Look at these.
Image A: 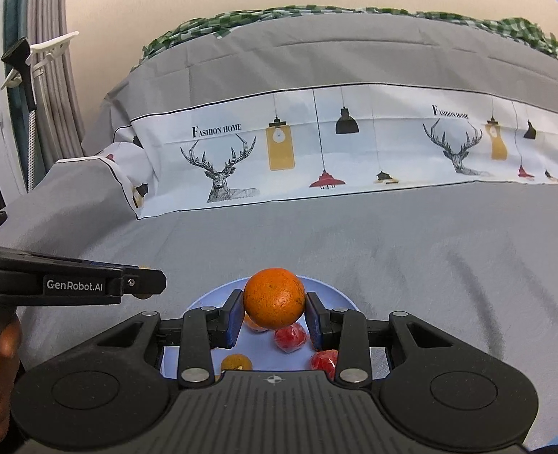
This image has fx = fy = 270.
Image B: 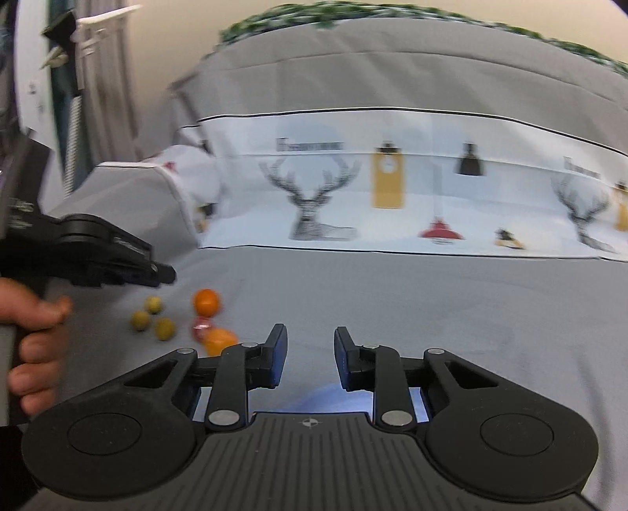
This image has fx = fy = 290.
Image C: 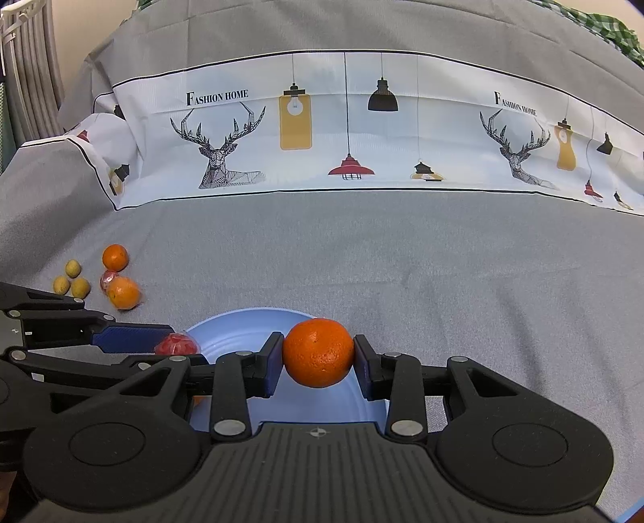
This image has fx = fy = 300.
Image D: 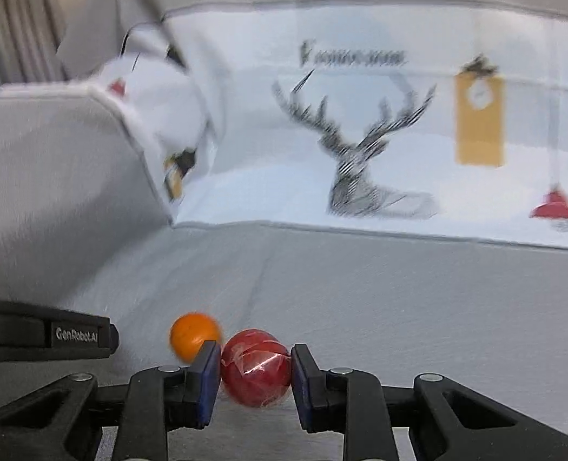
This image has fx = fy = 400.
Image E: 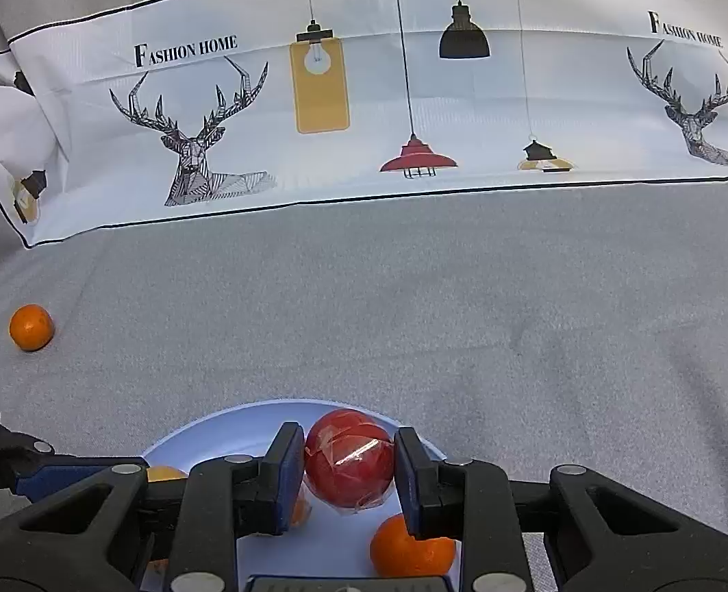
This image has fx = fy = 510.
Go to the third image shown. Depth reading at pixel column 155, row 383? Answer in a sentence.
Pixel column 155, row 383 has a depth from the camera of 77 millimetres.

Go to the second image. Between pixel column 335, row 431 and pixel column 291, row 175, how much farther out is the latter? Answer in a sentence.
With pixel column 335, row 431 set to zero depth, pixel column 291, row 175 sits at 532 millimetres.

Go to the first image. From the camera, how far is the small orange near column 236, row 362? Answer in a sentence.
The camera sees the small orange near column 236, row 362 at a depth of 224 millimetres.

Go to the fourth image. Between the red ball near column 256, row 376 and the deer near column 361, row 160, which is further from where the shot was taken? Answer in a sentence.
Between the deer near column 361, row 160 and the red ball near column 256, row 376, the one lying at greater depth is the deer.

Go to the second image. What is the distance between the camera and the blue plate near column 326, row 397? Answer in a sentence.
The depth of the blue plate near column 326, row 397 is 246 millimetres.

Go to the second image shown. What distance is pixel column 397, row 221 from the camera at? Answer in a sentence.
The estimated depth of pixel column 397, row 221 from the camera is 543 millimetres.

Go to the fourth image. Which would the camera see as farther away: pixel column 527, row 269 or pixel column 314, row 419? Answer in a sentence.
Checking pixel column 527, row 269 against pixel column 314, row 419, the farther from the camera turns out to be pixel column 527, row 269.

